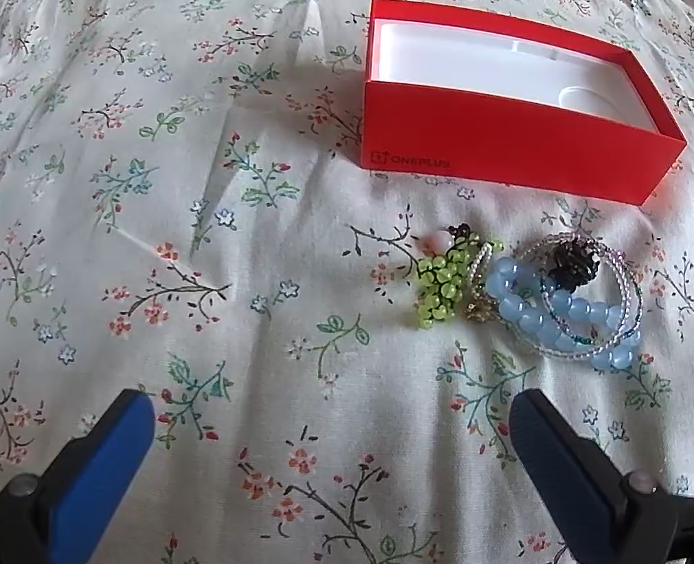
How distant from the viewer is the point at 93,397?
0.153 metres

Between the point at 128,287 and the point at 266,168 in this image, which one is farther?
the point at 266,168

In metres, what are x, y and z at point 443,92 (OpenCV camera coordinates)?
(0.043, -0.082, 0.168)

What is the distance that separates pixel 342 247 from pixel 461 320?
0.206 feet

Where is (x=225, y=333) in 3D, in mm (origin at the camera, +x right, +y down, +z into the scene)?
(-51, 22, 173)

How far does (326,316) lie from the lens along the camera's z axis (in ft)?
0.589

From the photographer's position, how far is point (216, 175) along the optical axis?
0.676 ft

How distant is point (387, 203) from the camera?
204 millimetres

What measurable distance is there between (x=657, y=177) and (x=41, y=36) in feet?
1.903

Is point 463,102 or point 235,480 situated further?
point 463,102

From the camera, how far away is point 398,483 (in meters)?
0.147

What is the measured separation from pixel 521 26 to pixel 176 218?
0.231m

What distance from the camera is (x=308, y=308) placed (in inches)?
7.13

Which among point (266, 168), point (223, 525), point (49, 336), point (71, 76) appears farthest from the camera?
point (71, 76)

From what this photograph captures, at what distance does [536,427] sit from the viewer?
9.5 centimetres

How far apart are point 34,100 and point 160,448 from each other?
0.336 m

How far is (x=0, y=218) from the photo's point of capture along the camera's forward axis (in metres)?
0.205

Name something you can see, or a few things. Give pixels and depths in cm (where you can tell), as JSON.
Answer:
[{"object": "light blue bead bracelet", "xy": [558, 315]}, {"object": "dark ornament", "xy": [574, 259], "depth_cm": 18.0}, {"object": "open red box", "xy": [510, 144], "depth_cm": 18.8}]
